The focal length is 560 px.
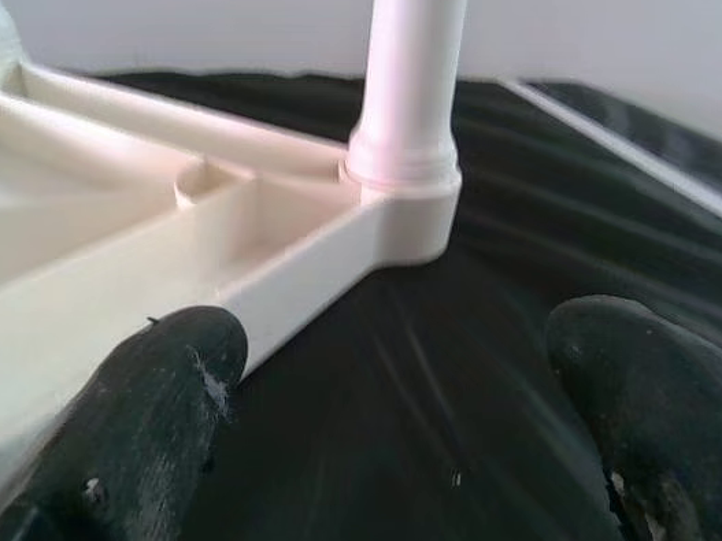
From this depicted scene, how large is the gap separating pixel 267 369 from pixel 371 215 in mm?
86

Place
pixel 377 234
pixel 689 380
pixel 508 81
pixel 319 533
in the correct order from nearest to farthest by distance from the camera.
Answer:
1. pixel 689 380
2. pixel 319 533
3. pixel 377 234
4. pixel 508 81

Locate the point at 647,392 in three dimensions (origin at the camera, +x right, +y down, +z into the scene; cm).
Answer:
(3.7, 1.6, 7.1)

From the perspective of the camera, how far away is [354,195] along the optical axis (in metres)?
0.272

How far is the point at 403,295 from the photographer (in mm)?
275

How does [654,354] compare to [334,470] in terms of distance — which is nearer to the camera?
[654,354]

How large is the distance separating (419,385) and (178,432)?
0.161 metres

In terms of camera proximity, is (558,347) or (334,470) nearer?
(558,347)

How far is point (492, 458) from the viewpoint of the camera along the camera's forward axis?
0.192 metres

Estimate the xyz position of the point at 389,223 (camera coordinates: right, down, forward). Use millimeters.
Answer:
(14, -23, 273)

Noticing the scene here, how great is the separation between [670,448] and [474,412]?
14.7 centimetres

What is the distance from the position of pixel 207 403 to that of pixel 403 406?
0.143 metres

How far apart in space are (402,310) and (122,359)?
0.647 feet

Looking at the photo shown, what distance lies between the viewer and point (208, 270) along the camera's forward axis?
0.241 m

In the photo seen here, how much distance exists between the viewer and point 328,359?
229 mm

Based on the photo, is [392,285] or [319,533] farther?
[392,285]

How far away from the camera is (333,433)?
0.643 feet

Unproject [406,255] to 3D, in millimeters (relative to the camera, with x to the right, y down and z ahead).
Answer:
(23, -8, 287)

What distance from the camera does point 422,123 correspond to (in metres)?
0.257

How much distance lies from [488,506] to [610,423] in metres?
0.117

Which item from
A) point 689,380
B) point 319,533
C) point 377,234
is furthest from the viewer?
point 377,234

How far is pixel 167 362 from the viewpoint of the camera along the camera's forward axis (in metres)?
0.074

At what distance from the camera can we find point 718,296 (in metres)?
0.301
